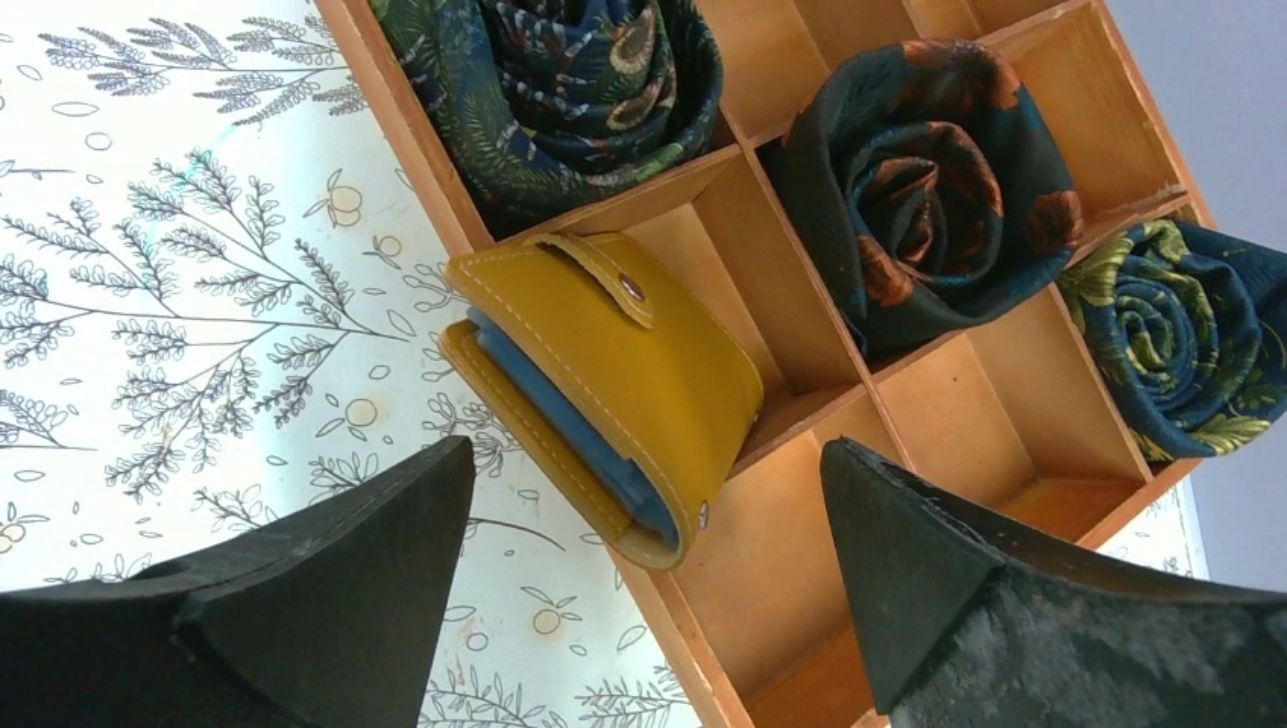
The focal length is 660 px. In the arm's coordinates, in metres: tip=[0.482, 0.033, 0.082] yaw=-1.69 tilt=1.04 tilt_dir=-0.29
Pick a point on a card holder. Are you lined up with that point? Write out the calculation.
Card holder: at (601, 363)
Going straight down, the gripper lands at: (646, 452)
Gap right in the image ≈ -0.010 m
Gap up in the image ≈ 0.020 m
Image right, in the arm's axes = (cos(yaw), sin(yaw)) = (cos(-1.69), sin(-1.69)) = (-0.119, -0.993)
Image up, in the arm's axes = (-sin(yaw), cos(yaw)) = (0.993, -0.119)
Move = gap right · image right + gap up · image up = -0.010 · (-0.119, -0.993) + 0.020 · (0.993, -0.119) = (0.021, 0.008) m
Goal = tip + move = (0.482, 0.033) + (0.021, 0.008) = (0.503, 0.041) m
Length of the move = √(0.021² + 0.008²) = 0.022 m
Lined up (within 0.02 m)? 0.022 ≥ 0.02, so no
